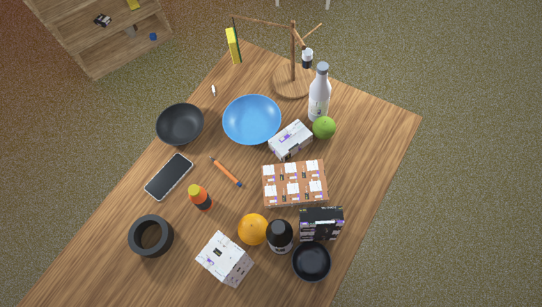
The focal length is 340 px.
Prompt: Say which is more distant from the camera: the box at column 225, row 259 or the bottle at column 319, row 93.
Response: bottle

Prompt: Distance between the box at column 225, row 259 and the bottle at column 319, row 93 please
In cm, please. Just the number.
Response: 49.5

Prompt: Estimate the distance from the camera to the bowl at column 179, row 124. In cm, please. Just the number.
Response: 107.6

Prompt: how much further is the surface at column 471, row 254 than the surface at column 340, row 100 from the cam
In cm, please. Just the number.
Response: 65.0

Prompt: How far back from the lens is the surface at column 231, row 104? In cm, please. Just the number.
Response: 106.2

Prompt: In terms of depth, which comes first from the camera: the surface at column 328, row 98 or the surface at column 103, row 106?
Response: surface at column 328, row 98

